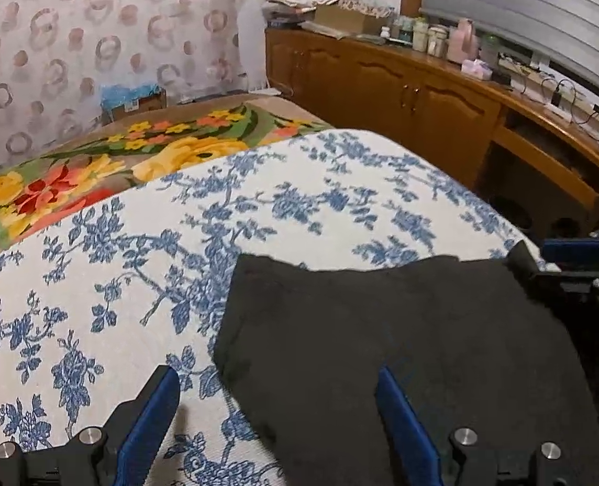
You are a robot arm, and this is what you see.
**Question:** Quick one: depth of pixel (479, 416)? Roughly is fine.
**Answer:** 12 centimetres

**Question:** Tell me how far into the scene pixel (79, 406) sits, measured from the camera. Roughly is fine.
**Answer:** 11 centimetres

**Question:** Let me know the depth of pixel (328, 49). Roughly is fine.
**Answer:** 148 centimetres

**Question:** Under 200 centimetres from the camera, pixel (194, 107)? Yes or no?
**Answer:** yes

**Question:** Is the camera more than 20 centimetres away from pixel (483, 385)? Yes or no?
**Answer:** no

